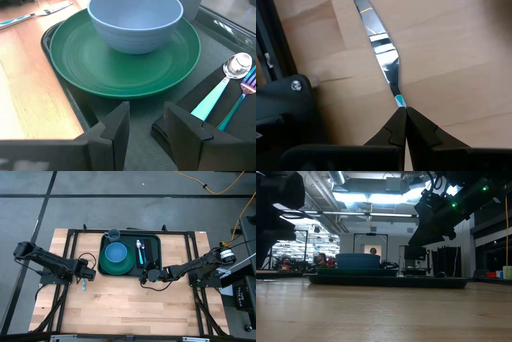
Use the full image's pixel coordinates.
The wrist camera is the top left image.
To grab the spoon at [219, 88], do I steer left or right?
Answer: right
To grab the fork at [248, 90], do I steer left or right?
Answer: right
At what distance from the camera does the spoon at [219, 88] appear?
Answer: 23.9 cm
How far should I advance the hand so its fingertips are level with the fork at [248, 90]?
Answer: 12.5 cm
